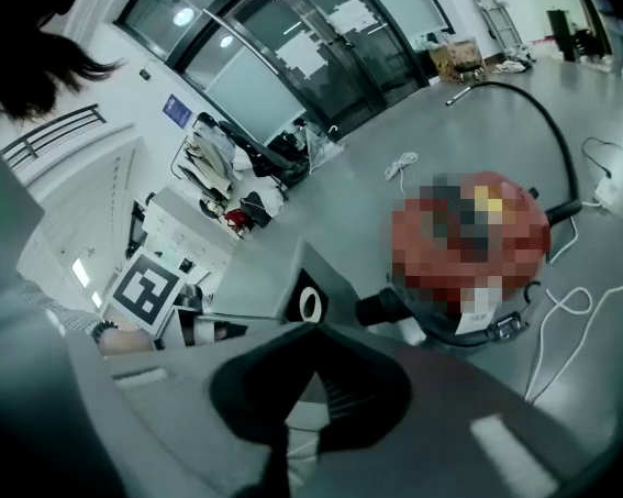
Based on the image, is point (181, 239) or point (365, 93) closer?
point (365, 93)

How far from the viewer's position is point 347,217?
1066 mm

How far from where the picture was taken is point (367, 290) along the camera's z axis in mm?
697

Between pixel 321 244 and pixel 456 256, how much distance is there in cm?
95.1

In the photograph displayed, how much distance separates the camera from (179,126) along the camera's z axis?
159.9 cm

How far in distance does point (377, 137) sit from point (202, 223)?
2.932 metres

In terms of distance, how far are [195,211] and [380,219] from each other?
3.002m

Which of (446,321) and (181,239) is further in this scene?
(181,239)

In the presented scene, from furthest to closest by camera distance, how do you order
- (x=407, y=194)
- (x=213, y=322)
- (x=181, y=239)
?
1. (x=181, y=239)
2. (x=407, y=194)
3. (x=213, y=322)

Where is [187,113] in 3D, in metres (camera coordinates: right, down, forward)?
(-1.654, -1.750, 1.499)

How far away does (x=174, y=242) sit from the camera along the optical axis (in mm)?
2584

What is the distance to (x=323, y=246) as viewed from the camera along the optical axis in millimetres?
1076

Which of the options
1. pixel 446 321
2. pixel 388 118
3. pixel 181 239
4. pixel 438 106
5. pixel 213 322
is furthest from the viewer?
pixel 181 239

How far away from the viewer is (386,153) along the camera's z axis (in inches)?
46.04

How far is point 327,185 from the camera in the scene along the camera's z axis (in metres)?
1.534

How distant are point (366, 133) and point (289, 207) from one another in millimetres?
1311

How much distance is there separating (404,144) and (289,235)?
4.112 feet

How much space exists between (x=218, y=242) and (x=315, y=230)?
226.5 cm

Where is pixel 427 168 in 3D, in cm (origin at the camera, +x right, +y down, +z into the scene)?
(68.5, -46.9, 79.0)

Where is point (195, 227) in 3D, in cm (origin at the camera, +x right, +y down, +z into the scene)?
(-198.0, -35.7, 248.8)

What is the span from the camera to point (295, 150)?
2.485m

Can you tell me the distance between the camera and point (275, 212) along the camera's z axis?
6.773 ft

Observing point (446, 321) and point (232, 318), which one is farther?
point (446, 321)
